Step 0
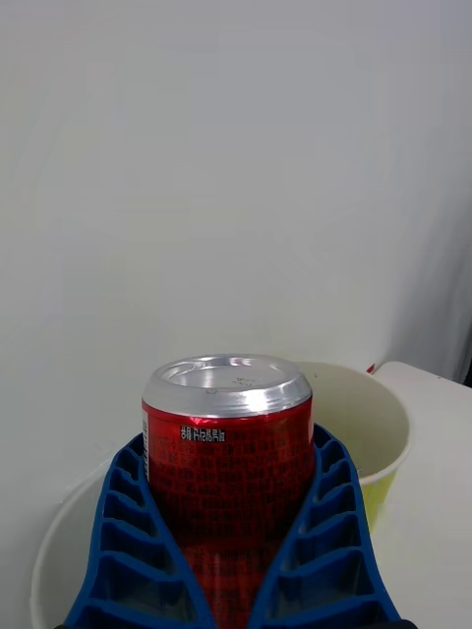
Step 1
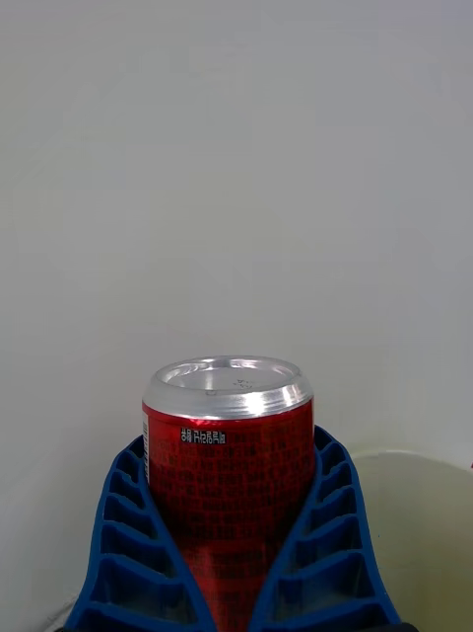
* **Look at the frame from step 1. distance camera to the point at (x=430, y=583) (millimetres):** 369
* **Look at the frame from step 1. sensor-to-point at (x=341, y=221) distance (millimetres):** 281
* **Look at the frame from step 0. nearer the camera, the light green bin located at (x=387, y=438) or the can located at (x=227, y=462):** can
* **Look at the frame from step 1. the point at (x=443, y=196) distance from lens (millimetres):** 321
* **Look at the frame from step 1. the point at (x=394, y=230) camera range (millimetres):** 304
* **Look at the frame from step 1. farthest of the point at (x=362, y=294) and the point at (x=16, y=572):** point at (x=362, y=294)
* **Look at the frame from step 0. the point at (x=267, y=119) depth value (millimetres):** 403
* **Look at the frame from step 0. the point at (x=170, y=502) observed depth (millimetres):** 108
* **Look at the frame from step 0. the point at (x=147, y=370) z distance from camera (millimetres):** 382
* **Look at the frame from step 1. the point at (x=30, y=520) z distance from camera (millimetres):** 218
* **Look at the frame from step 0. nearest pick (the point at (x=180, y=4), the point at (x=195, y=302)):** point at (x=180, y=4)
